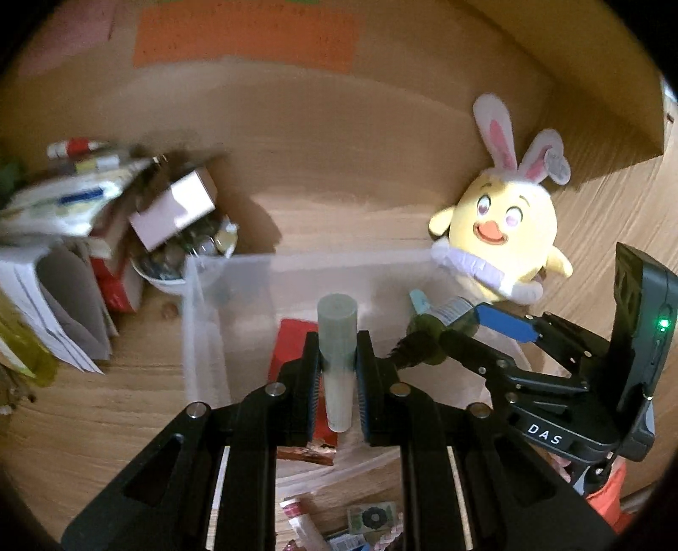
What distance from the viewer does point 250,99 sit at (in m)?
0.19

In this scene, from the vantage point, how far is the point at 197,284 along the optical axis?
0.543 feet

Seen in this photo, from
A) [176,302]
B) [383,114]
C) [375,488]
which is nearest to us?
[375,488]

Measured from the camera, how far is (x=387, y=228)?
36.5 cm

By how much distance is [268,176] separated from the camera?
25.4 centimetres

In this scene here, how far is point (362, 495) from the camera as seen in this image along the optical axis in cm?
14.5

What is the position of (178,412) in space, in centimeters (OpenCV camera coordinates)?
(-12.6, 10.9, 15.5)

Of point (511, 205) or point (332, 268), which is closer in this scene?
point (332, 268)

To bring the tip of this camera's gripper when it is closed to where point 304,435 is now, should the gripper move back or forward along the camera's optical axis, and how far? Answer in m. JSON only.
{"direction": "back", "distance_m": 0.068}

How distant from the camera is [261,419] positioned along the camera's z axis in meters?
0.06

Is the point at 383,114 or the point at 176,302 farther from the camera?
the point at 383,114

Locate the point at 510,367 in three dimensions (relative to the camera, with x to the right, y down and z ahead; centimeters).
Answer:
(9.6, 5.2, 11.6)

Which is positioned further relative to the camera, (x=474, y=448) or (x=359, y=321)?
(x=359, y=321)

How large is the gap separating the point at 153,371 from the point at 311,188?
249mm

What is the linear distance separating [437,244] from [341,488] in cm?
32.2

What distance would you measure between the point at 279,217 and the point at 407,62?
230 mm

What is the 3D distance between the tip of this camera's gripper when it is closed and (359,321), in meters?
0.14

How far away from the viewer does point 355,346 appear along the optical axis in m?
0.11

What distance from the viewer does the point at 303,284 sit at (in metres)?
0.23

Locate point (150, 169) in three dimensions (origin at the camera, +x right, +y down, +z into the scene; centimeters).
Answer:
(-15.0, -8.3, 15.5)

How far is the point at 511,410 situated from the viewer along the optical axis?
9.2cm

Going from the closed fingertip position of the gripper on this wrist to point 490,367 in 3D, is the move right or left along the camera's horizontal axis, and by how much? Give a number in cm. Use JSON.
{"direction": "right", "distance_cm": 8.8}

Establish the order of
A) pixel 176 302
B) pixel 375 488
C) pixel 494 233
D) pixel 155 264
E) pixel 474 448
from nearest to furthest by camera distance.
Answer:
pixel 474 448 < pixel 375 488 < pixel 155 264 < pixel 176 302 < pixel 494 233

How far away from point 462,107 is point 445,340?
0.28m

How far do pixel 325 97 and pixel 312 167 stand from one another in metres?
0.08

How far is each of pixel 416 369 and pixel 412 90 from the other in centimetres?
29.3

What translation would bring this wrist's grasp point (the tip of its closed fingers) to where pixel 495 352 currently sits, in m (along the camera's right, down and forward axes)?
(0.095, 0.012, 0.001)
